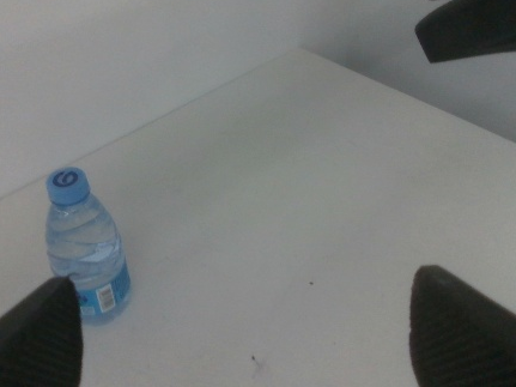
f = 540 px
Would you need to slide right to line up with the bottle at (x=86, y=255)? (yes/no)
No.
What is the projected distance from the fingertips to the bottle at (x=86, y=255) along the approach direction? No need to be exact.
Estimated 30 cm.
